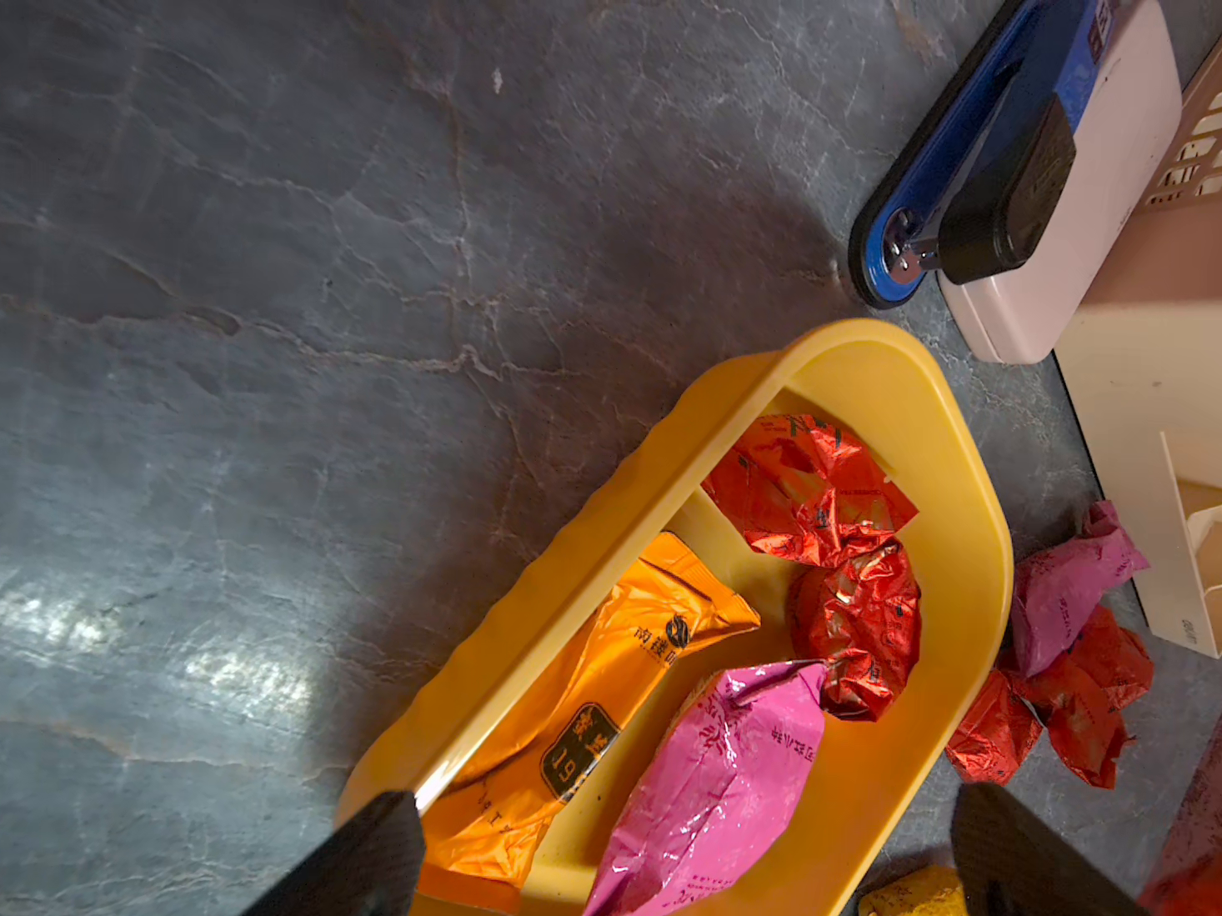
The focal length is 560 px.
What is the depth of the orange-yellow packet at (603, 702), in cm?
16.8
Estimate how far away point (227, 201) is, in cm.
13.6
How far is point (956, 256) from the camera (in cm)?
20.3
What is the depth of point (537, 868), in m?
0.211
